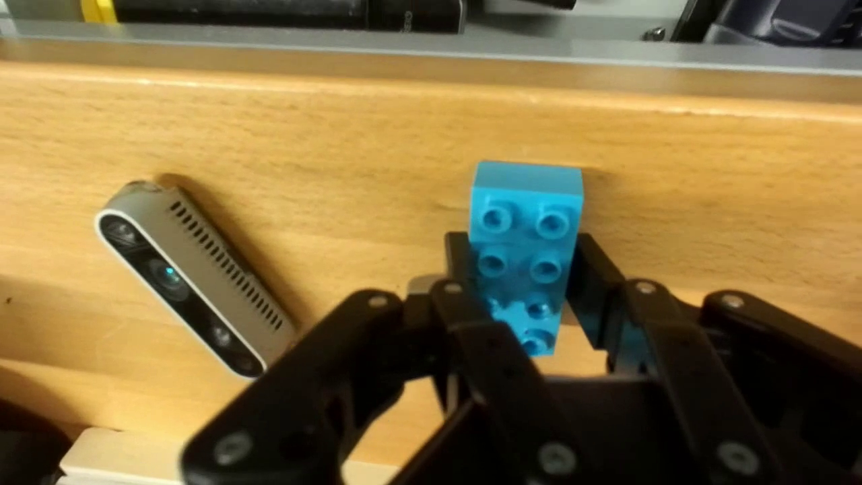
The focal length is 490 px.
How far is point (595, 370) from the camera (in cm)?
21.8
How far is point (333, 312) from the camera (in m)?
0.12
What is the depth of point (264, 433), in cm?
8.0
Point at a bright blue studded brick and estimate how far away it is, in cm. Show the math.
Pixel: (528, 196)
Opposite edges: (474, 254), (570, 263)
Apparent size = sqrt((570 - 474)**2 + (263 - 254)**2) = 96 px
Physical size ~ 3.0 cm
Distance = focal length * physical size / apparent size = 490 * 3.0 / 96 = 15.3 cm
